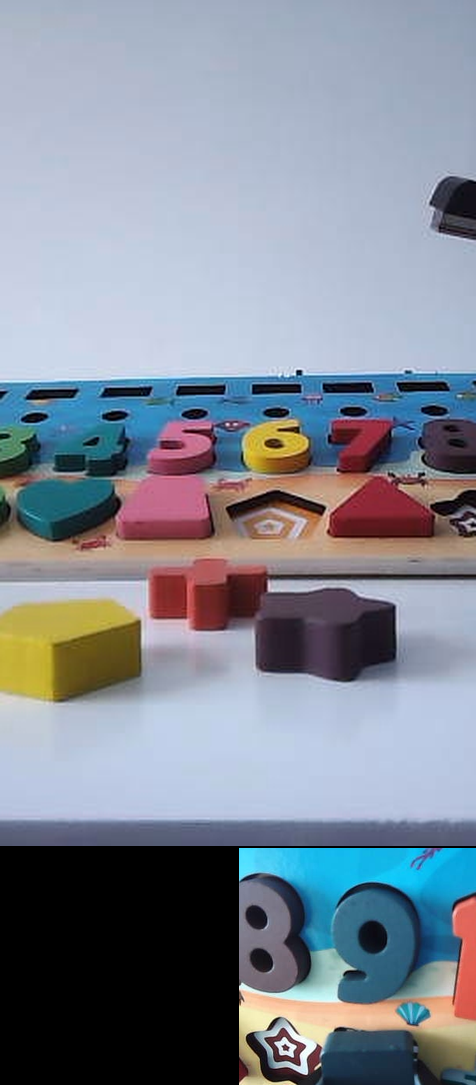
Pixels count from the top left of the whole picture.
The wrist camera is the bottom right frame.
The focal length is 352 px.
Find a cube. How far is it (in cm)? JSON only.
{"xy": [369, 1073], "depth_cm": 11.3}
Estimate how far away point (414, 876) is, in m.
0.119
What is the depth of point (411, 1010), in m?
0.141
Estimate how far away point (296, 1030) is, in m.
0.165
